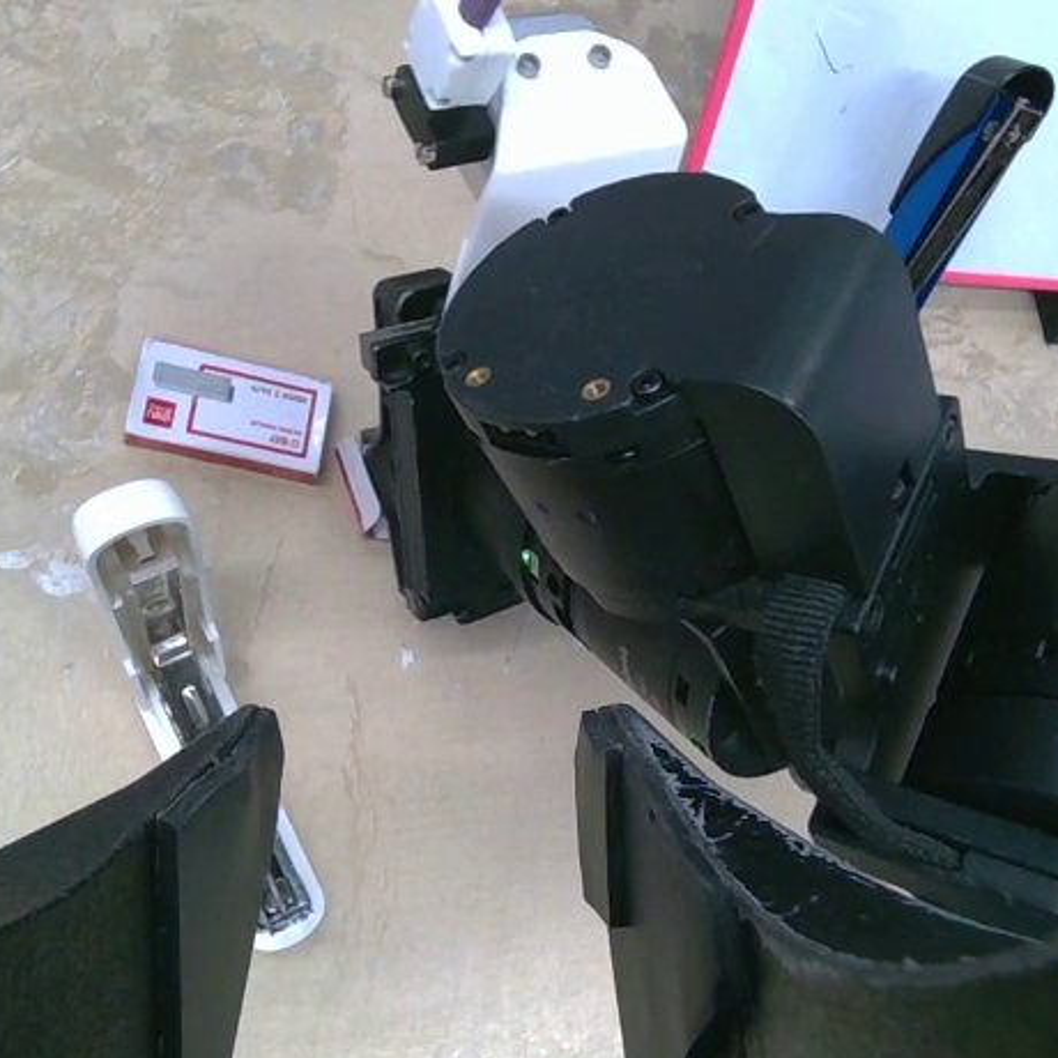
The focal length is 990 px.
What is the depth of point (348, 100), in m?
0.411
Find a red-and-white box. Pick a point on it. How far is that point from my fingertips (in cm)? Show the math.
Where the fingertips would meet: at (441, 729), depth ≈ 14.8 cm
Red-and-white box: at (231, 412), depth ≈ 35.3 cm
Ahead = object depth - fingertip depth = 35.3 - 14.8 = 20.5 cm
Right of the fingertips ≈ -8.6 cm
Down from the fingertips ≈ -7.8 cm
Total distance = √(ahead² + right² + down²) = √(20.5² + (-8.6)² + (-7.8)²) = 23.6 cm
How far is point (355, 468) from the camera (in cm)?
37.2
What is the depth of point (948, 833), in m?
0.155
